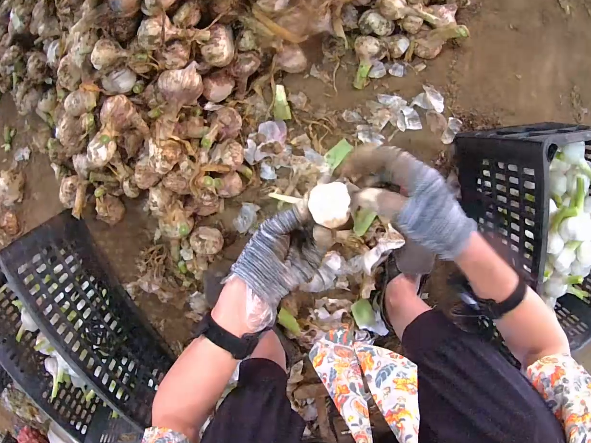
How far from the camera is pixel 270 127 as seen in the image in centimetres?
44.0

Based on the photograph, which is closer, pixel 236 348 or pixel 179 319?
pixel 236 348

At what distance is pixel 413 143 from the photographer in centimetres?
46.7

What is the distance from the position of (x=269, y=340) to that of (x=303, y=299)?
107mm

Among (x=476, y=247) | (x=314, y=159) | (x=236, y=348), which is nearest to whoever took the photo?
(x=476, y=247)

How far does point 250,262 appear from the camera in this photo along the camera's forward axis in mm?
294

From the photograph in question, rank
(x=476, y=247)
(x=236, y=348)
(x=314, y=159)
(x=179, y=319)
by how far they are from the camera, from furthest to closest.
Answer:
(x=179, y=319) > (x=314, y=159) > (x=236, y=348) > (x=476, y=247)

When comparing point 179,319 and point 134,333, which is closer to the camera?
point 134,333

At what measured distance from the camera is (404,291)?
17.57 inches

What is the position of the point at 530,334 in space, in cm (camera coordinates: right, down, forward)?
(28.0, 13.9, 25.1)

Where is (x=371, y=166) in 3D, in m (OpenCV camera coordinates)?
(0.076, -0.056, 0.288)

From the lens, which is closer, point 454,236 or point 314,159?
point 454,236

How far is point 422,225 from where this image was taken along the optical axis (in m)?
0.249

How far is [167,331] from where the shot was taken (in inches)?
21.90

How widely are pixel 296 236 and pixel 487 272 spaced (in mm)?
213

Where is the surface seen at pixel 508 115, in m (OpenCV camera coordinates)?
(0.425, -0.218, 0.452)

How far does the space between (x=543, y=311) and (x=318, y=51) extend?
486mm

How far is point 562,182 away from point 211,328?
59.6 cm

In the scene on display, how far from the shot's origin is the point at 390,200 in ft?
0.856

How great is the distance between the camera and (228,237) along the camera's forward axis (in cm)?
49.7

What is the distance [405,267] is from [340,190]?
26.1 centimetres

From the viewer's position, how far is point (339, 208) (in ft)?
0.905

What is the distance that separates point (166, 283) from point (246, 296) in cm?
30.5
